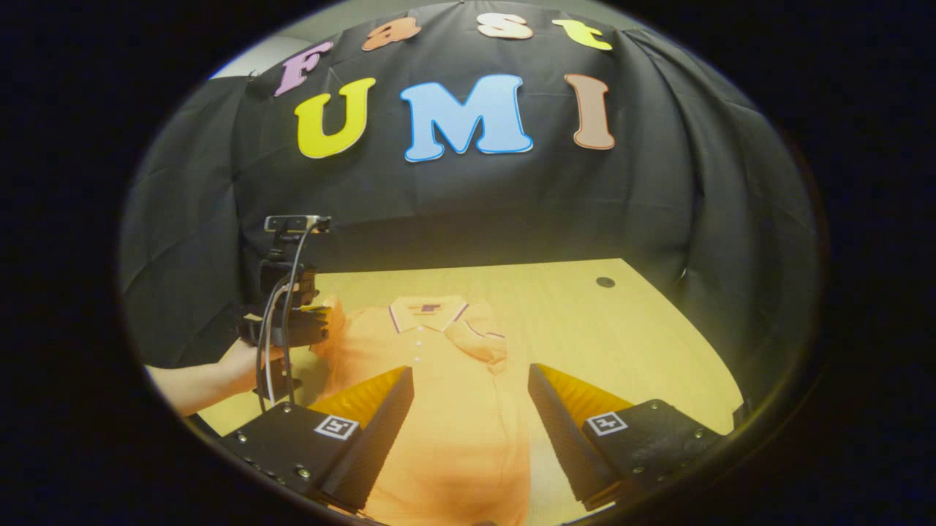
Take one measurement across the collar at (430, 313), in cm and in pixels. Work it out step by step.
Real span ≈ 15.5 cm
Opposite edges: (390, 315), (462, 312)
Apparent span = √((462 − 390)² + (315 − 312)²) = 72 px
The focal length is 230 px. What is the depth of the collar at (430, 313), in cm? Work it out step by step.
Distance from the camera = focal length × real span ÷ apparent span = 230 × 15.5 ÷ 72 = 49.5 cm
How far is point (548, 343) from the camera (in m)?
0.38
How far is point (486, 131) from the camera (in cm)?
52.2
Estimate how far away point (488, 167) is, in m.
0.57
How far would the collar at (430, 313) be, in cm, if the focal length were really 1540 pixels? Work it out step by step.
Distance from the camera = focal length × real span ÷ apparent span = 1540 × 15.5 ÷ 72 = 331.5 cm
